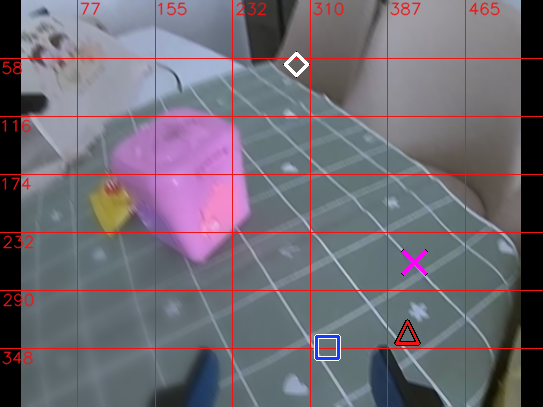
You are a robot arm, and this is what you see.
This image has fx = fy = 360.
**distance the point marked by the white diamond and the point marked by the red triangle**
109.3 centimeters

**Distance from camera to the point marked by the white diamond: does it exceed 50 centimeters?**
yes

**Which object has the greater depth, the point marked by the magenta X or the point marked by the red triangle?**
the point marked by the magenta X

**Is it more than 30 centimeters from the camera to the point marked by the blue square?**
no

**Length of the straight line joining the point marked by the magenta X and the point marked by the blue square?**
9.6 centimeters

